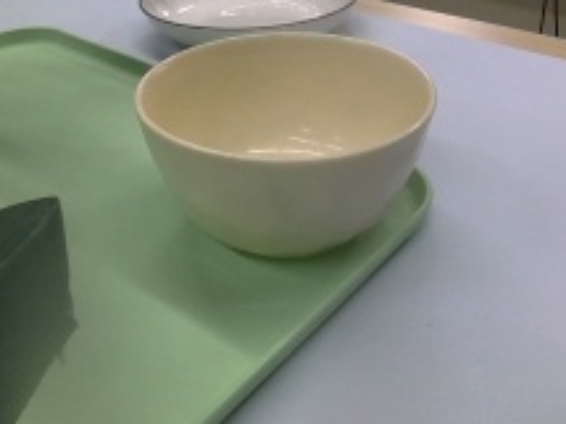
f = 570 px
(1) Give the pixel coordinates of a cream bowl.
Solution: x=285, y=135
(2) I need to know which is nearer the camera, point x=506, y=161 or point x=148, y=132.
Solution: Point x=148, y=132
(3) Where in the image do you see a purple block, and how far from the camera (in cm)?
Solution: No purple block in view
